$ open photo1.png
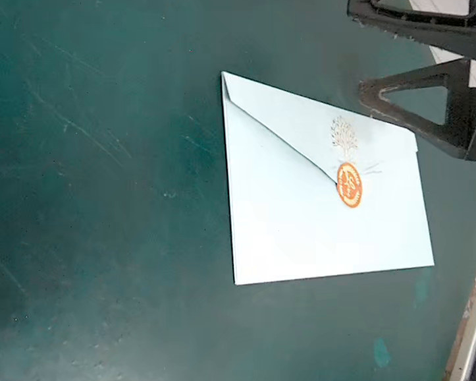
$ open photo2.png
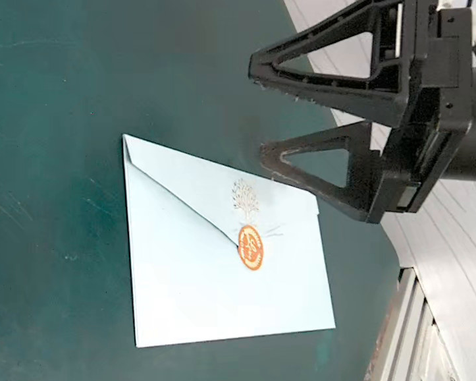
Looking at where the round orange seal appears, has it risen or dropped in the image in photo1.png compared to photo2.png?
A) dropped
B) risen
B)
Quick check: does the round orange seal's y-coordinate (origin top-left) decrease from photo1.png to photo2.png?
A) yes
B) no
B)
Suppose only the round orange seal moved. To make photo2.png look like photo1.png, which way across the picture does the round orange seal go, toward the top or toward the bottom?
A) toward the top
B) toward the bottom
A)
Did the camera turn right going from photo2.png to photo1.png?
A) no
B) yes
A)
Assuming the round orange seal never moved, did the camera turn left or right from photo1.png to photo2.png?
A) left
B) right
B)
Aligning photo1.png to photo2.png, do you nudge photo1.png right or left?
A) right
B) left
B)
